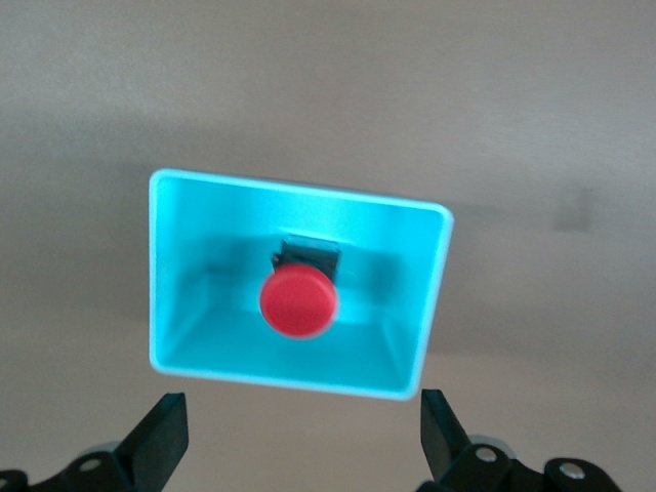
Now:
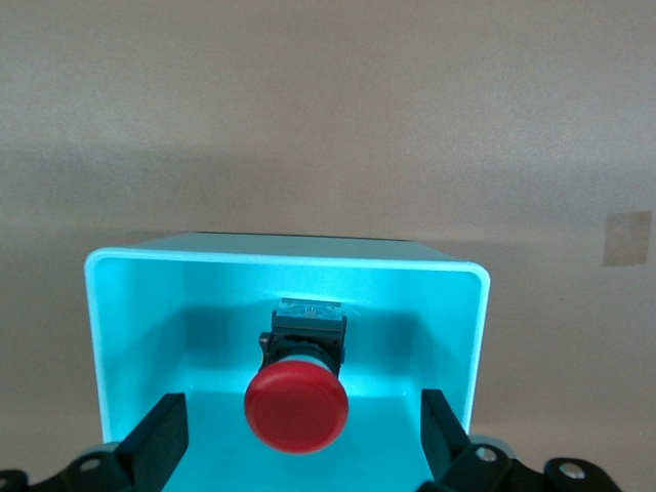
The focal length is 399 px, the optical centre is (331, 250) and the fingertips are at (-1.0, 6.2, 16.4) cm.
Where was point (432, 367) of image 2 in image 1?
[403, 295]
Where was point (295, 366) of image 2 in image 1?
[300, 268]
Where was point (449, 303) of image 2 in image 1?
[418, 239]
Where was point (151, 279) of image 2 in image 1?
[190, 202]
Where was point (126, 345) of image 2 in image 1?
[169, 250]
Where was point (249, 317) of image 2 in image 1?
[261, 247]
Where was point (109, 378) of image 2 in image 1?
[157, 270]
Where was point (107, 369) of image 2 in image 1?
[157, 263]
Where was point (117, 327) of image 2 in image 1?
[165, 234]
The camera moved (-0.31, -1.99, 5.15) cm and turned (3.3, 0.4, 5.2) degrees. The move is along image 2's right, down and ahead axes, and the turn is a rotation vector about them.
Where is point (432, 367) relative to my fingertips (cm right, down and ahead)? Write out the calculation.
In image 1: (403, 295)
Lens distortion: small
Corrected for the turn = (403, 295) rotated by (-3.3, -0.4, -5.2) degrees = (406, 312)
Disparity in y = 312 - 367 = -55 px
Pixels from centre = 312 - 250 = 62 px
Depth = (focal length · move down - pixels from centre · move ahead) / disparity = (399 · (-1.99) - 62 · 5.15) / (-55) = (-794.01 - 319.3) / (-55) = -1113.31 / (-55) = 20.2 cm
Right of the camera = (x - centre x) · depth / focal length = (432 - 331) · 20.2 / 399 = 5.1 cm
Down from the camera = (y - centre y) · depth / focal length = (367 - 250) · 20.2 / 399 = 5.9 cm
Offset = (right, down, depth) - fingertips = (5.1, 5.9, 20.2) - (-1.0, 6.2, 16.4) = (6.1, -0.3, 3.8) cm
Is that point where the fingertips would close? no
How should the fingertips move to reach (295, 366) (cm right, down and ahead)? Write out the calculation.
In image 1: (300, 268)
Lens distortion: small
Corrected for the turn = (300, 268) rotated by (-3.3, -0.4, -5.2) degrees = (300, 294)
Disparity in y = 294 - 366 = -72 px
Pixels from centre = 294 - 250 = 44 px
Depth = (focal length · move down - pixels from centre · move ahead) / disparity = (399 · (-1.99) - 44 · 5.15) / (-72) = (-794.01 - 226.6) / (-72) = -1020.61 / (-72) = 14.2 cm
Right of the camera = (x - centre x) · depth / focal length = (295 - 331) · 14.2 / 399 = -1.3 cm
Down from the camera = (y - centre y) · depth / focal length = (366 - 250) · 14.2 / 399 = 4.1 cm
Offset = (right, down, depth) - fingertips = (-1.3, 4.1, 14.2) - (-1.0, 6.2, 16.4) = (-0.3, -2.1, -2.2) cm
Is that point where the fingertips would close? no
